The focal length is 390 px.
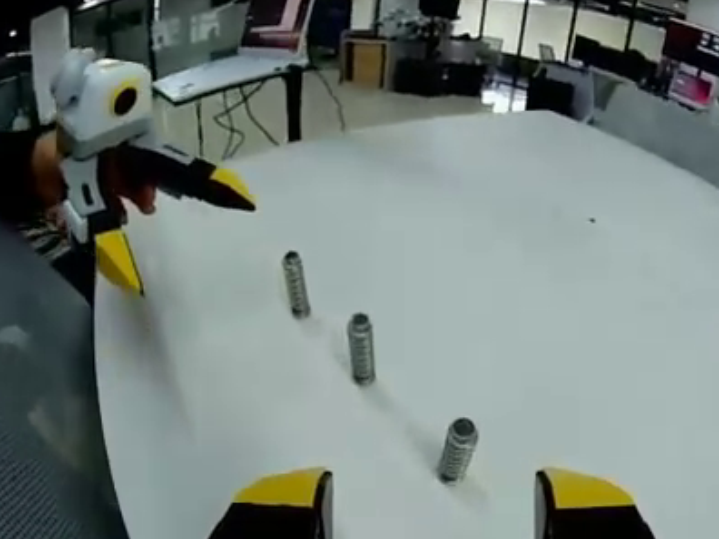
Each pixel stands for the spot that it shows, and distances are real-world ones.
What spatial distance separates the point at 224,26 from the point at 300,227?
5.188 metres

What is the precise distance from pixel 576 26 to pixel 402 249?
5037 mm

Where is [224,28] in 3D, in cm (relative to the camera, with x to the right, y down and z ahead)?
(-189.5, -319.3, 413.9)

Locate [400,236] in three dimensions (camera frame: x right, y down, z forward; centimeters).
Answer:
(4.4, -3.6, 42.2)

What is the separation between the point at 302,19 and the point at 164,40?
5.032 meters

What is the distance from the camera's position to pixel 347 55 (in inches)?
169.73

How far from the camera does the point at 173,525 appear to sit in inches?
6.92

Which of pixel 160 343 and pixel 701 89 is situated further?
pixel 701 89

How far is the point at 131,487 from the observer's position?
0.639 feet

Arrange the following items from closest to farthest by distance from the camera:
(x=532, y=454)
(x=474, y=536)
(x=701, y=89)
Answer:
(x=474, y=536), (x=532, y=454), (x=701, y=89)

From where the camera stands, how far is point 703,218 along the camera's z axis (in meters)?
0.492

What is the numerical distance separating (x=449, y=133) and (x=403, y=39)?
415.5 centimetres

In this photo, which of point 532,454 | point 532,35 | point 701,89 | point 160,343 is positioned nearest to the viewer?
point 532,454

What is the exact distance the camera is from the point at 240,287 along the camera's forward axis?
1.179 ft

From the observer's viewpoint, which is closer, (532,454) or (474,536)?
(474,536)

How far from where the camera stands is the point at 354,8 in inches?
172.50

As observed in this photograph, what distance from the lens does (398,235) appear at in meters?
0.425

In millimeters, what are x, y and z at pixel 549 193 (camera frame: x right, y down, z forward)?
(279, -121, 521)

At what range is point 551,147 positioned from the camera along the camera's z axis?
2.362 feet

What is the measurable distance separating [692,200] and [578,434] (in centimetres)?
68.1

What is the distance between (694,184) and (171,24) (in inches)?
222.76

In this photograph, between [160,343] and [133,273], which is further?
[160,343]

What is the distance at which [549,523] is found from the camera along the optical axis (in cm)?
6.7
